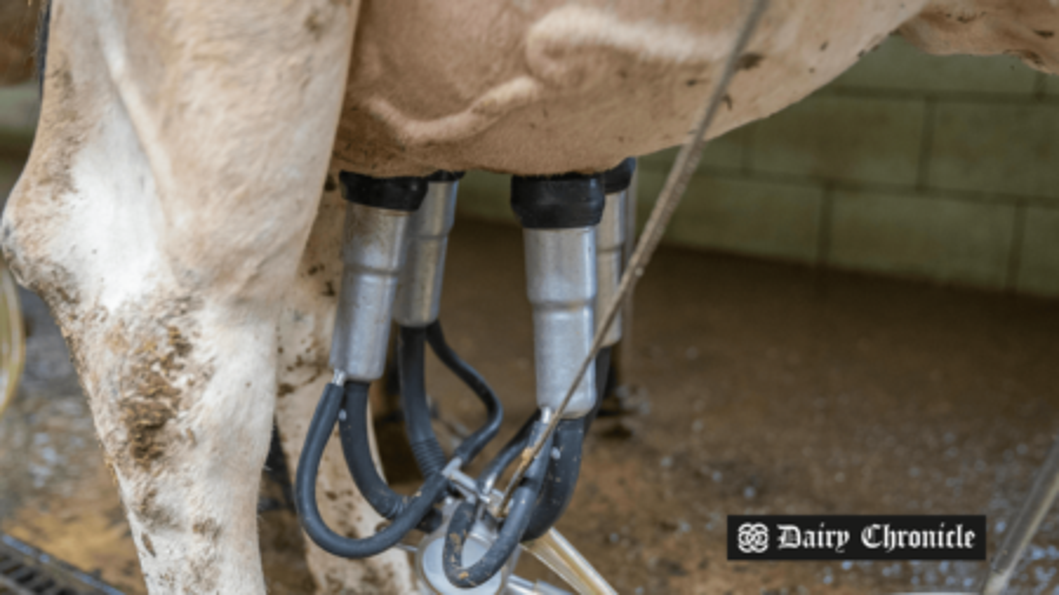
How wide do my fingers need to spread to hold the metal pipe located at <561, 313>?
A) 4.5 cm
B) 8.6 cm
A
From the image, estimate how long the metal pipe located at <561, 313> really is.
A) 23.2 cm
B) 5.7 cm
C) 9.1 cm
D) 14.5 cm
D
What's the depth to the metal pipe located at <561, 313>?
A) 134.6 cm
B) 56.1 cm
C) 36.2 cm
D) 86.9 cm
D
